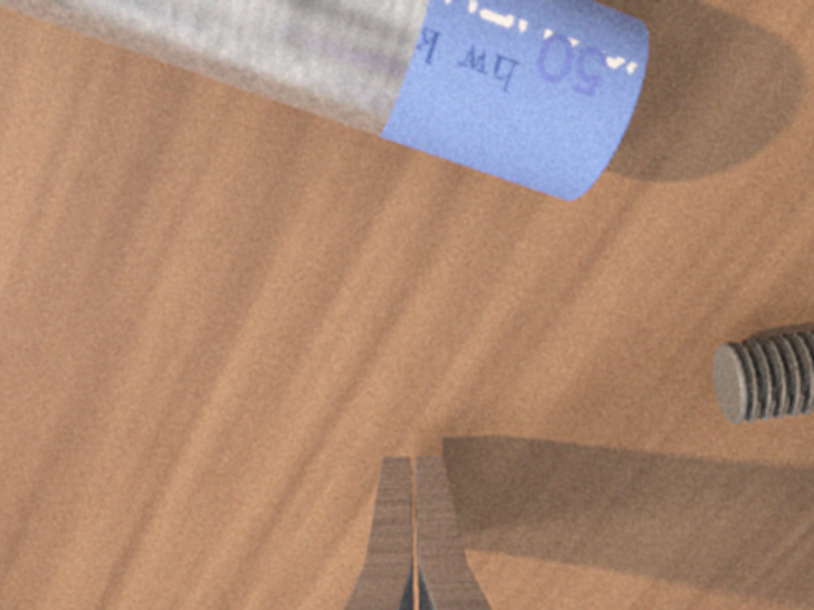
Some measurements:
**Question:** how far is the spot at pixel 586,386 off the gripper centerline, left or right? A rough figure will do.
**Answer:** right by 26 mm

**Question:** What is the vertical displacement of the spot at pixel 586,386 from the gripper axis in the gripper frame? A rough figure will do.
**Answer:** up by 18 mm

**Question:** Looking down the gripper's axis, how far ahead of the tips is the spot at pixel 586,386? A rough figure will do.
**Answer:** 8 mm

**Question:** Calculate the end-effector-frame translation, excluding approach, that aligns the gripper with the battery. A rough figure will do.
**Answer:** left by 1 mm / up by 68 mm

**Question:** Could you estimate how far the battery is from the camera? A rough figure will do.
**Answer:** 87 mm

